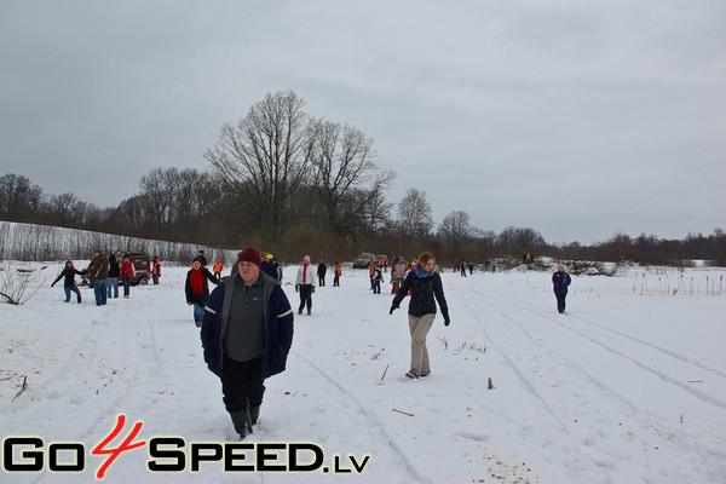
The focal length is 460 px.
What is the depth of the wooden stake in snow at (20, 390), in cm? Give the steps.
Edges: (26, 375), (12, 401)
True size ≈ 36.8 cm
Apparent size = √((26 − 12)² + (401 − 375)²) = 30 px
Distance = focal length × true size / apparent size = 460 × 36.8 / 30 = 564.3 cm
